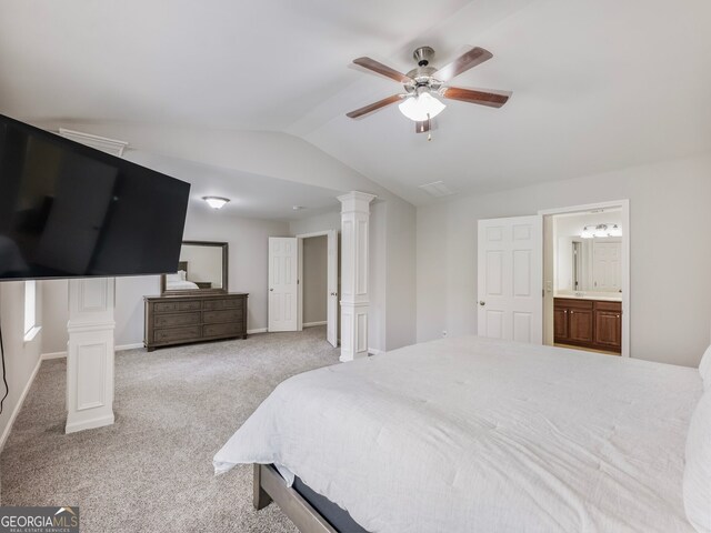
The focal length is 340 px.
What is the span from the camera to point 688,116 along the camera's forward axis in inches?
104

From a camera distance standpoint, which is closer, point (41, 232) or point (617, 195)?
point (41, 232)

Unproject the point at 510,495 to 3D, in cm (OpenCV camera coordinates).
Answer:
(41, 61, 91)

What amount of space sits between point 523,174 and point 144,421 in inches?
173

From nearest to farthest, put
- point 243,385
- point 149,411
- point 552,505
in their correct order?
1. point 552,505
2. point 149,411
3. point 243,385

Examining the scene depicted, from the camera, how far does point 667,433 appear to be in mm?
1195

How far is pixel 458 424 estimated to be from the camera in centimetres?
123

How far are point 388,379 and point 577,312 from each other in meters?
4.62

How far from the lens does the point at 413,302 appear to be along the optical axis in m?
5.22

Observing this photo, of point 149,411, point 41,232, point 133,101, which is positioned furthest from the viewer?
point 149,411

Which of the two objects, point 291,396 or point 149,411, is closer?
point 291,396

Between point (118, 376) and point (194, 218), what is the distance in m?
3.03

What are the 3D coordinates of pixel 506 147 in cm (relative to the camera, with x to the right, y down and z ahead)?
(151, -119, 344)

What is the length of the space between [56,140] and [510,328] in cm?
437

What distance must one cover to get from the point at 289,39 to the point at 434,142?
197 cm

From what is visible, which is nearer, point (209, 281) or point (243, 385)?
point (243, 385)

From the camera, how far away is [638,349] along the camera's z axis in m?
3.35

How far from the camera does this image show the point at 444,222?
16.1ft

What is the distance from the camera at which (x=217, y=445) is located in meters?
2.40

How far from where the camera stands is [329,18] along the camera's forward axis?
6.32ft

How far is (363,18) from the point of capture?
6.47ft

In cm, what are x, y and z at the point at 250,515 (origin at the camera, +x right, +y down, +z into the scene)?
(-53, 125, 173)

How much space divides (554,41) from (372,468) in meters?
2.67
